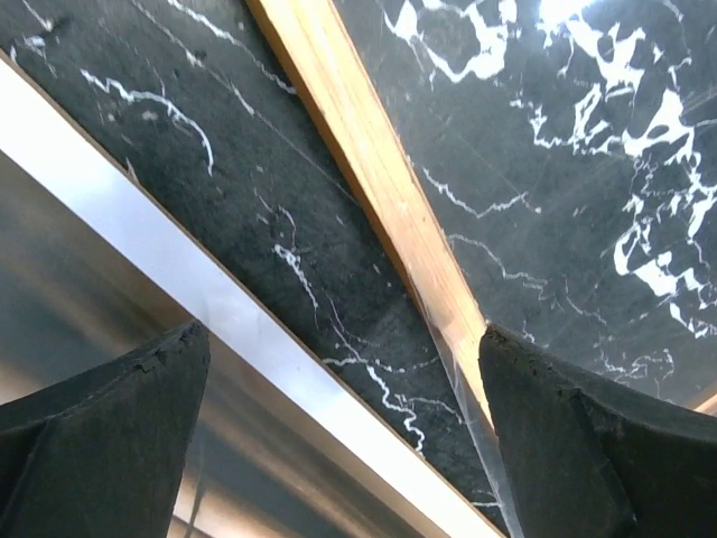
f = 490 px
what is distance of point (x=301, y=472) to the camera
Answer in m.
I'd estimate 0.190 meters.
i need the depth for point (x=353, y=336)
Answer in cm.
About 17.8 centimeters.
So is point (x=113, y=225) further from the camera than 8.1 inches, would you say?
no
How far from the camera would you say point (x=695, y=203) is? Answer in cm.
Approximately 20.7 centimeters.
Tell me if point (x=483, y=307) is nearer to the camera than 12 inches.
yes
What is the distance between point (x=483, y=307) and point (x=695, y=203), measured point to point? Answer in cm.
Estimated: 10.4 centimeters.
